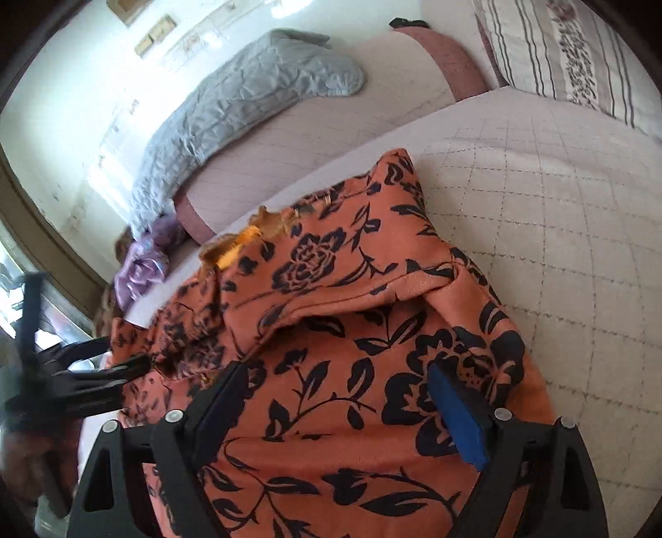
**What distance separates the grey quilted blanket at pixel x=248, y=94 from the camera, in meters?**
0.341 meters

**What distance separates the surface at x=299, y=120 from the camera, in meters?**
0.410 meters

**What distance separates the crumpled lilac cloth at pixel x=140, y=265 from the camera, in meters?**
0.534 meters

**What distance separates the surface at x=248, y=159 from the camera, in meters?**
0.460 meters

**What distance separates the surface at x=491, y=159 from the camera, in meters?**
0.248 meters

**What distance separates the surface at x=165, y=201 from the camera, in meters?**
0.473 meters

